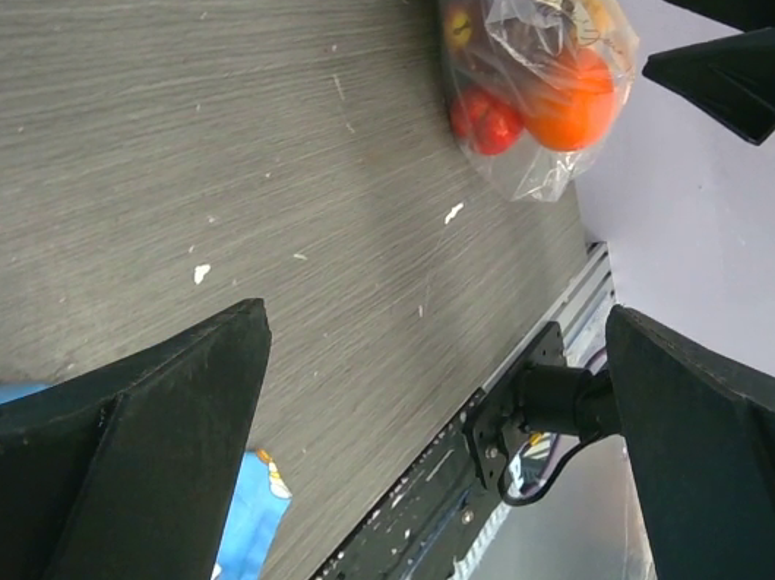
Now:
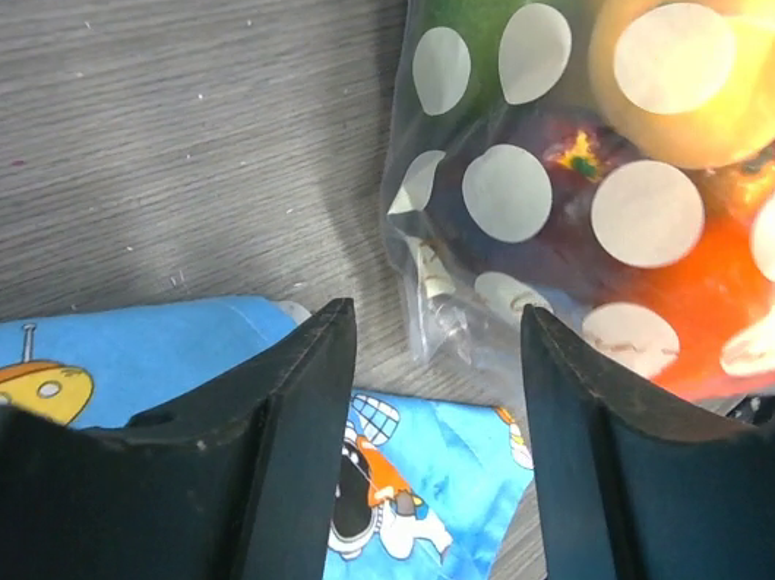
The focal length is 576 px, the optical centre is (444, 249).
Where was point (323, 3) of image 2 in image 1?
[98, 112]
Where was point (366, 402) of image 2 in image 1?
hidden
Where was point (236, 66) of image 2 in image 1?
[9, 170]
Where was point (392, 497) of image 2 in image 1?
hidden
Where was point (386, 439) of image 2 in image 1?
hidden
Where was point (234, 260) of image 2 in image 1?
[7, 351]
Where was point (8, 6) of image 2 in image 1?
out of view
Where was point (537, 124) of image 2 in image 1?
moved
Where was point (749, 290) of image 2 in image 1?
moved
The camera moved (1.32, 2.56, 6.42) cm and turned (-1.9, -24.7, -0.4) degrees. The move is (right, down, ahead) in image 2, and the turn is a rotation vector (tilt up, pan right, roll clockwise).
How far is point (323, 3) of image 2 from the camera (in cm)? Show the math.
Match in image 1: (98, 112)
Lens distortion: small
Without the rotation = (98, 112) rotated by (1.9, 24.7, 0.4) degrees = (380, 111)
Disparity in y = 111 - 3 = 108 px
Pixels from centre = 111 - 249 = -138 px
Depth = (focal length * move down - pixels from centre * move ahead) / disparity = (576 * 2.56 - (-138) * 6.42) / 108 = (1474.56 - (-885.96)) / 108 = 2360.52 / 108 = 21.9 cm
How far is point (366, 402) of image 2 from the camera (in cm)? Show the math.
Match in image 1: hidden, so can't triangulate
Estimated depth ~ 21.4 cm
